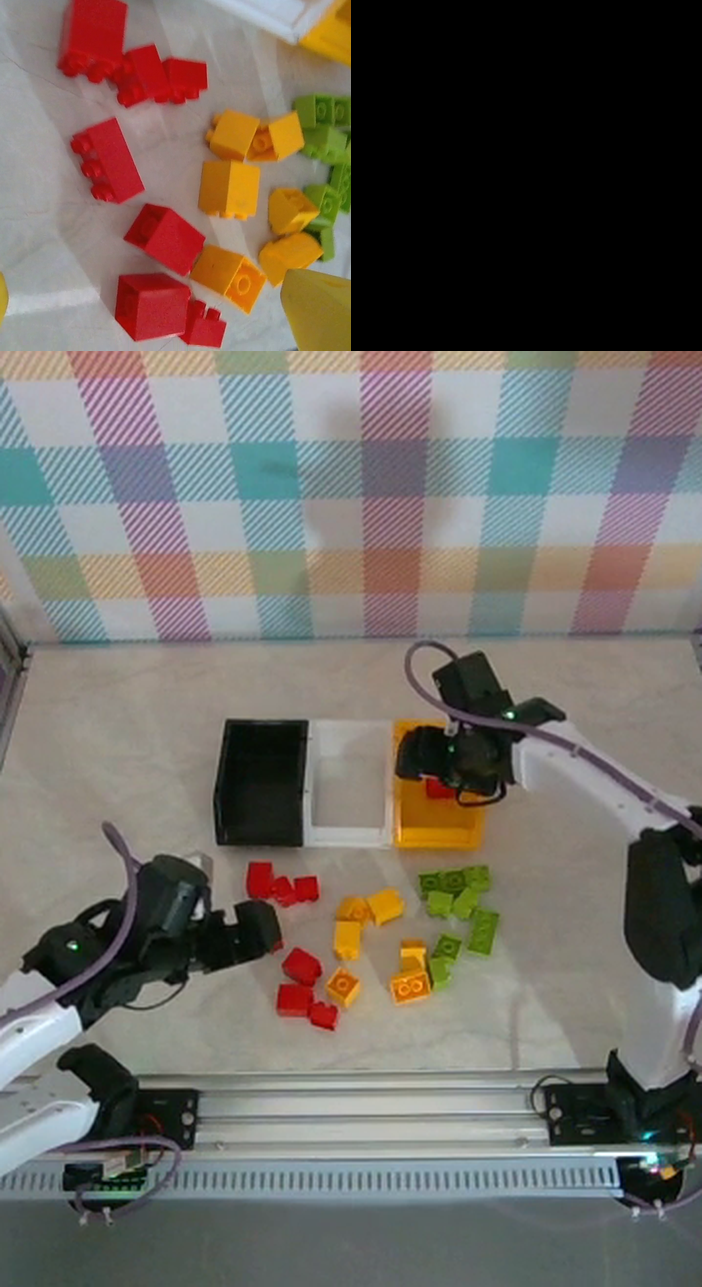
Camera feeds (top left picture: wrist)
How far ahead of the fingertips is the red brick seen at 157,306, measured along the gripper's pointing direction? 2.3 inches
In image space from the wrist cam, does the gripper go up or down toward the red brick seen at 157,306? Down
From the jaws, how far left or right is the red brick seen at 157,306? Right 0.4 inches
